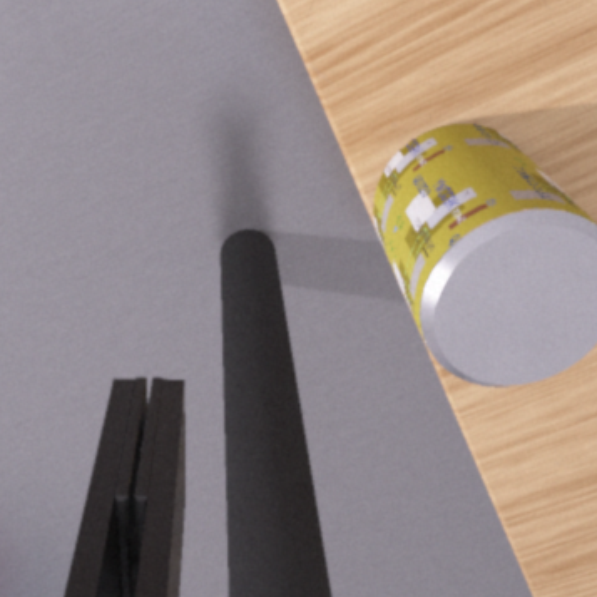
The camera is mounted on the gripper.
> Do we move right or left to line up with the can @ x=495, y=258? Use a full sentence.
The side of the gripper that the can @ x=495, y=258 is on is the right.
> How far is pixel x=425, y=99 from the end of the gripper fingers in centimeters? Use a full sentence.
Measured from the fingertips, pixel x=425, y=99 is 28.7 cm away.
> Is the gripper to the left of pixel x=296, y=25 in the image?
yes
